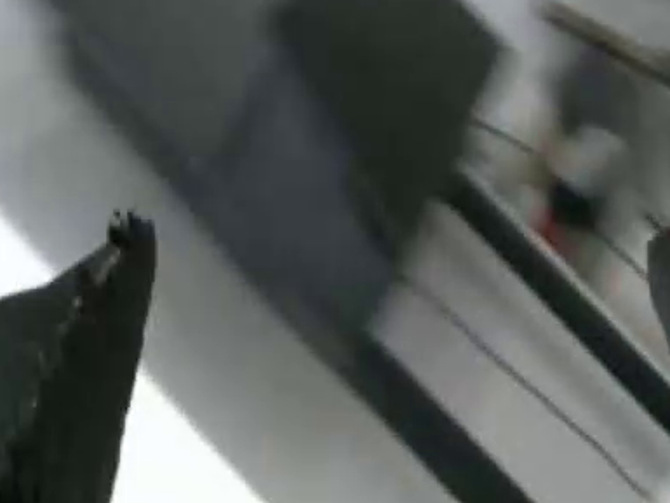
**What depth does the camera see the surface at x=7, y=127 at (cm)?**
about 97.3 centimeters

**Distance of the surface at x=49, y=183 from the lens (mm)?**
about 961 millimeters

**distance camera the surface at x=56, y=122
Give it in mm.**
about 1022 millimeters

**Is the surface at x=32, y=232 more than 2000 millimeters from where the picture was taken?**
no

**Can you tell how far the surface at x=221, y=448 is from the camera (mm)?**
about 883 millimeters

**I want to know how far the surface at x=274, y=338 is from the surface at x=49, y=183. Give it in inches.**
about 11.4 inches

